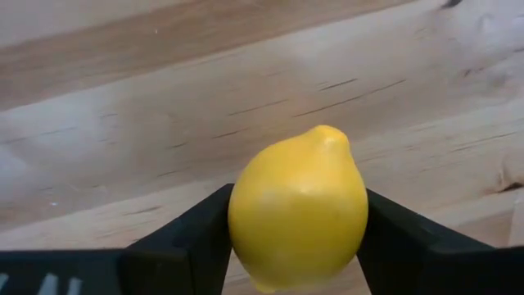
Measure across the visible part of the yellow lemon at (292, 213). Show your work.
Real span ~ 4.4 cm
Endpoints: (231, 236), (364, 188)
Span in pixels = sqrt((364 - 231)**2 + (236 - 188)**2) = 141 px
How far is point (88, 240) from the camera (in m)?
0.101
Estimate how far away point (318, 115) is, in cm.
9.1
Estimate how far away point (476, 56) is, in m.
0.088
